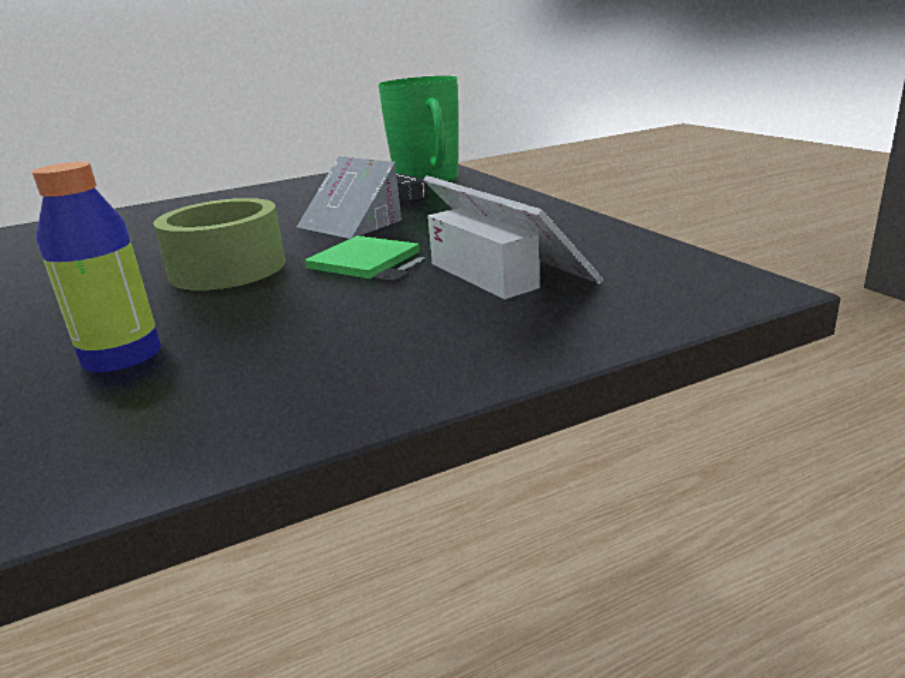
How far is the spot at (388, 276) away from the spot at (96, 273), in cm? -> 20.3
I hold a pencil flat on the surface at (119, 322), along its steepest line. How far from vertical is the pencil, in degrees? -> 0
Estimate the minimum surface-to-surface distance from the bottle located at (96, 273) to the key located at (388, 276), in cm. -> 16.0
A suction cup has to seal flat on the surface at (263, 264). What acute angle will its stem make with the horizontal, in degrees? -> 0
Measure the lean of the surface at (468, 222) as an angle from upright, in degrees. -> 89
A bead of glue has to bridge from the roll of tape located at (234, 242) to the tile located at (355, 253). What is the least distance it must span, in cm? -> 2.2
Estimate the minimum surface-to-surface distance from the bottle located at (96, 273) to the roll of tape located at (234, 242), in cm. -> 8.5
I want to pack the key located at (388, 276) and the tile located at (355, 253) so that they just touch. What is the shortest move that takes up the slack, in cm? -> 0.5
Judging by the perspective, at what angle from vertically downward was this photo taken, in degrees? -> 64
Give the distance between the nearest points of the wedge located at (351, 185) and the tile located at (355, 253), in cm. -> 1.8
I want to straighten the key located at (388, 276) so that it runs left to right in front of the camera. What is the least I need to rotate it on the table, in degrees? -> 56
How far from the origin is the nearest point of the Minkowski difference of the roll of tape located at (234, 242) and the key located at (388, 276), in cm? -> 9.2
